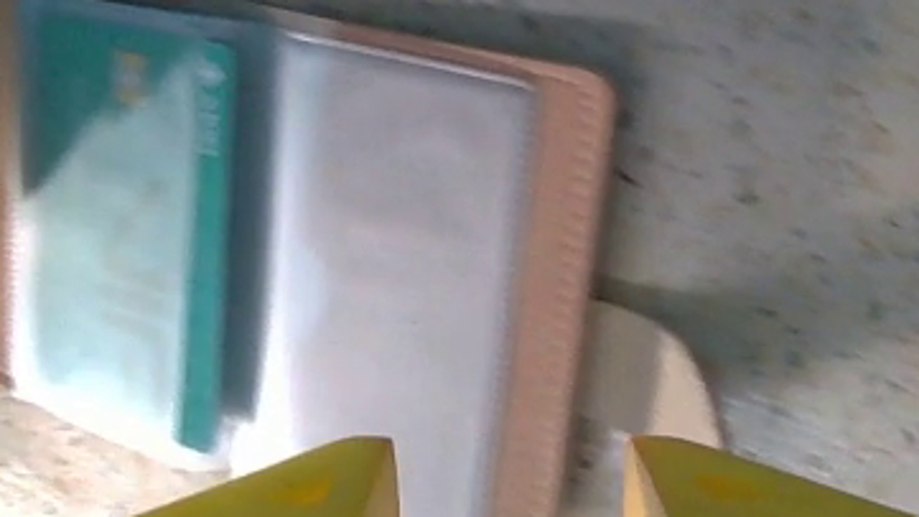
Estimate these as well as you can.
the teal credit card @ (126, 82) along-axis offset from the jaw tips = 11.8 centimetres
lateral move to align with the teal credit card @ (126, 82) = left by 7.8 centimetres
